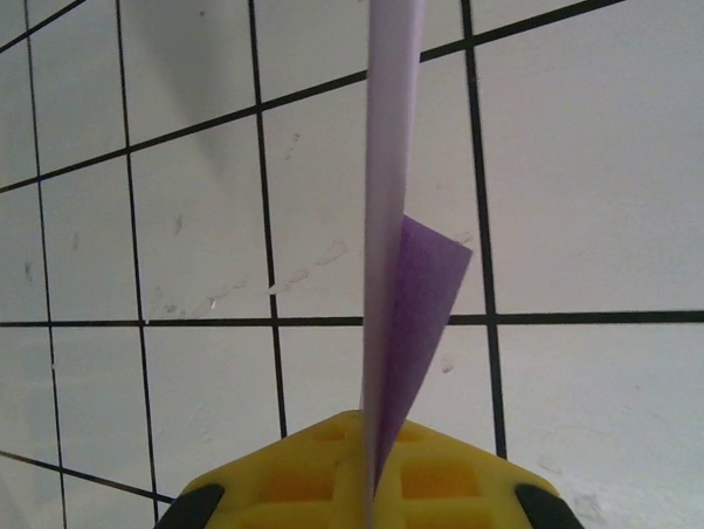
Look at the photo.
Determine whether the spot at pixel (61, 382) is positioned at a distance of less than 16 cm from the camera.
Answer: no
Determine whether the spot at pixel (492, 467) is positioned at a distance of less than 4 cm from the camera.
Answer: no
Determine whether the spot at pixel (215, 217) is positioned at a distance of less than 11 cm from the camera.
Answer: no
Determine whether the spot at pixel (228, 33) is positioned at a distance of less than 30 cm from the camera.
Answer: yes
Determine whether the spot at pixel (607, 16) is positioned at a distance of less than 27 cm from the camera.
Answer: yes
